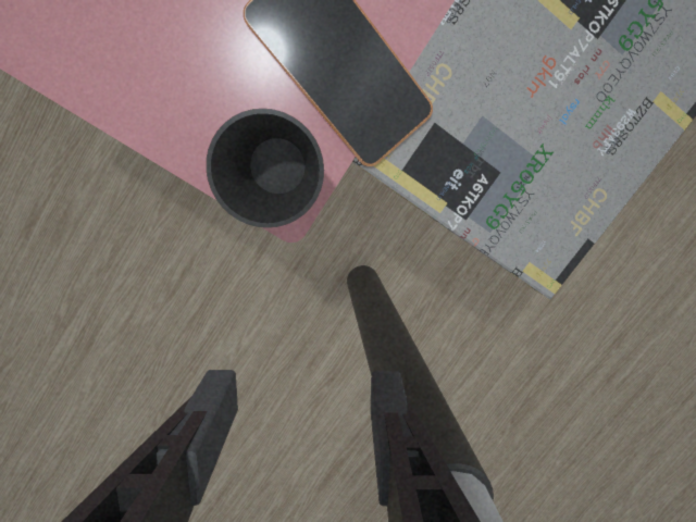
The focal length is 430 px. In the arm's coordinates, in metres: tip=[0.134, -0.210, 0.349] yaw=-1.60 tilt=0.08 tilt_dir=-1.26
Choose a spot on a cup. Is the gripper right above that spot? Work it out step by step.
Cup: pixel (264, 168)
Where the gripper would land: (310, 226)
Offset right in the picture ≈ -0.036 m
Offset up in the picture ≈ 0.050 m
Picture right, in the arm's axes = (cos(yaw), sin(yaw)) = (cos(-1.60), sin(-1.60)) = (-0.029, -1.000)
Picture up, in the arm's axes = (-sin(yaw), cos(yaw)) = (1.000, -0.029)
Move = offset right · picture right + offset up · picture up = -0.036 · (-0.029, -1.000) + 0.050 · (1.000, -0.029) = (0.051, 0.035) m
New position = tip + move = (0.134, -0.210) + (0.051, 0.035) = (0.185, -0.175) m
Length of the move = √(0.051² + 0.035²) = 0.062 m
Lined up (within 0.02 m)? 0.062 ≥ 0.02, so no
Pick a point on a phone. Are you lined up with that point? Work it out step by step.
Phone: pixel (343, 71)
Where the gripper would land: (310, 226)
Offset right in the picture ≈ 0.026 m
Offset up in the picture ≈ 0.125 m
Picture right, in the arm's axes = (cos(yaw), sin(yaw)) = (cos(-1.60), sin(-1.60)) = (-0.029, -1.000)
Picture up, in the arm's axes = (-sin(yaw), cos(yaw)) = (1.000, -0.029)
Move = offset right · picture right + offset up · picture up = 0.026 · (-0.029, -1.000) + 0.125 · (1.000, -0.029) = (0.124, -0.030) m
New position = tip + move = (0.134, -0.210) + (0.124, -0.030) = (0.258, -0.240) m
Length of the move = √(0.124² + (-0.030)²) = 0.128 m
Lined up (within 0.02 m)? 0.128 ≥ 0.02, so no
